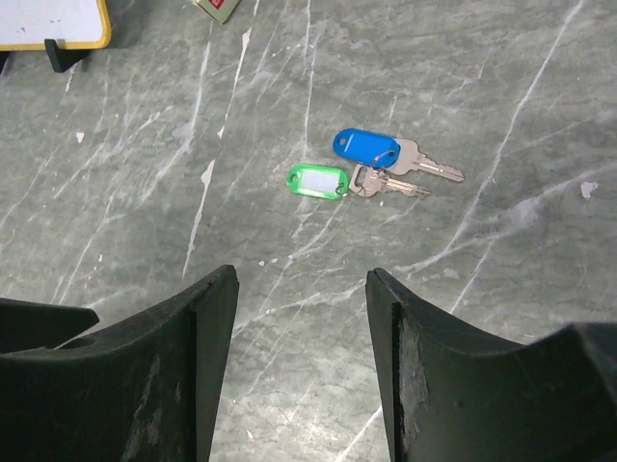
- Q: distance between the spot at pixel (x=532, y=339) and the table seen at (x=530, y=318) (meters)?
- ~0.011 meters
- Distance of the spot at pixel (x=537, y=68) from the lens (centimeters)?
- It's about 22.6 centimeters away.
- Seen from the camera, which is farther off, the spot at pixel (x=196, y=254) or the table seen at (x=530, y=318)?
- Farther: the spot at pixel (x=196, y=254)
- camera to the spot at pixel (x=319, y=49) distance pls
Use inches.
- It's 11.4 inches away.
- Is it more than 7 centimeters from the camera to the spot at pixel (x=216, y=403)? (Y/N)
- Y.
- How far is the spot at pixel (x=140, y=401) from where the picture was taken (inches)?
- It's about 2.7 inches away.
